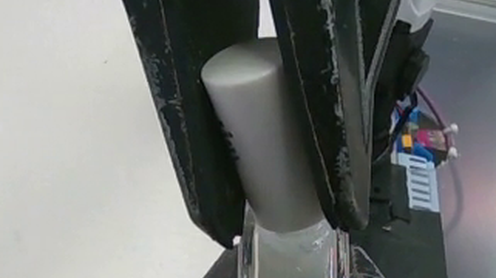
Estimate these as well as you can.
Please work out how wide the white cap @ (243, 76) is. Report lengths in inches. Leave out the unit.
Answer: 0.4
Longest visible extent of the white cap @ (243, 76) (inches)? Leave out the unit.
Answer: 1.4
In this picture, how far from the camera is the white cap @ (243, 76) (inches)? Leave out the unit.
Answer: 3.7
